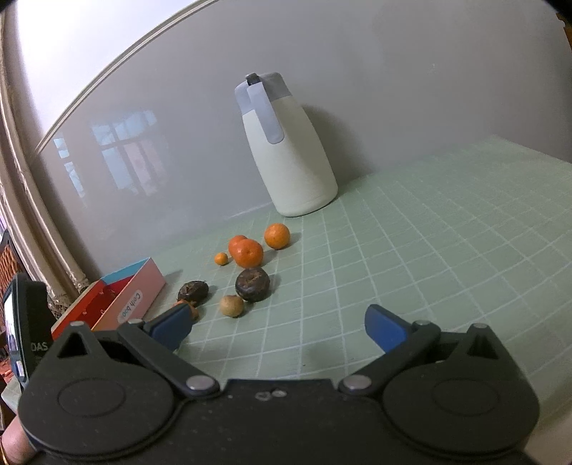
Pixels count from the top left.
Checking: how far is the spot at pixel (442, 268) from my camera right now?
211 millimetres
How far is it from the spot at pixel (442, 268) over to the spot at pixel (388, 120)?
405 millimetres
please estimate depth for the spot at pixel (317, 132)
520 millimetres
